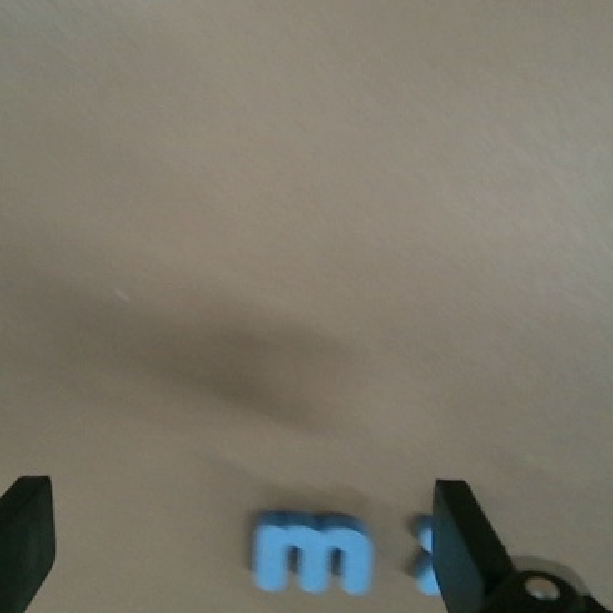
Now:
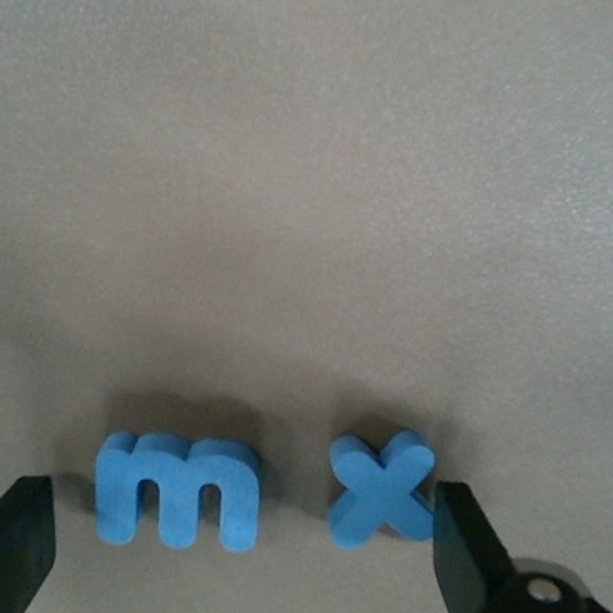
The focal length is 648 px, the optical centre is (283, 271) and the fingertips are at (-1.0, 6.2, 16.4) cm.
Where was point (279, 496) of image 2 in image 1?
[384, 554]
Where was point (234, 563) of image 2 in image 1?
[350, 603]
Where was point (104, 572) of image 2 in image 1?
[258, 611]
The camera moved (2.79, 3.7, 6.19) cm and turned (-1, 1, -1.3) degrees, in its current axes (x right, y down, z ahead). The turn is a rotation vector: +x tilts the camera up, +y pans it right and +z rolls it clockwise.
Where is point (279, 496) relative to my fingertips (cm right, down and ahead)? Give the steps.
Same point in image 1: (384, 554)
Lens distortion: small
With the camera's turn undone = (384, 554) rotated by (1, -1, 1.3) degrees = (365, 542)
Shift in x = 365 - 279 = 86 px
Pixels from centre = 365 - 283 = 82 px
Depth = (focal length * move right - pixels from centre * move ahead) / shift = (648 * 2.79 - 82 * 6.19) / 86 = (1807.92 - 507.58) / 86 = 1300.34 / 86 = 15.1 cm
Right of the camera = (x - centre x) * depth / focal length = (279 - 283) * 15.1 / 648 = -0.1 cm
Down from the camera = (y - centre y) * depth / focal length = (496 - 271) * 15.1 / 648 = 5.2 cm
From the fingertips = (right, down, depth) - fingertips = (-0.1, 5.2, 15.1) - (-1.0, 6.2, 16.4) = (0.9, -1.0, -1.3) cm
Between the fingers? maybe
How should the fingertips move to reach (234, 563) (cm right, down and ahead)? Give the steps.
Same point in image 1: (350, 603)
Lens distortion: small
With the camera's turn undone = (350, 603) rotated by (1, -1, 1.3) degrees = (331, 590)
Shift in x = 331 - 234 = 97 px
Pixels from centre = 331 - 283 = 48 px
Depth = (focal length * move right - pixels from centre * move ahead) / shift = (648 * 2.79 - 48 * 6.19) / 97 = (1807.92 - 297.12) / 97 = 1510.8 / 97 = 15.6 cm
Right of the camera = (x - centre x) * depth / focal length = (234 - 283) * 15.6 / 648 = -1.2 cm
Down from the camera = (y - centre y) * depth / focal length = (563 - 271) * 15.6 / 648 = 7.0 cm
From the fingertips = (right, down, depth) - fingertips = (-1.2, 7.0, 15.6) - (-1.0, 6.2, 16.4) = (-0.2, 0.8, -0.8) cm
Between the fingers? yes
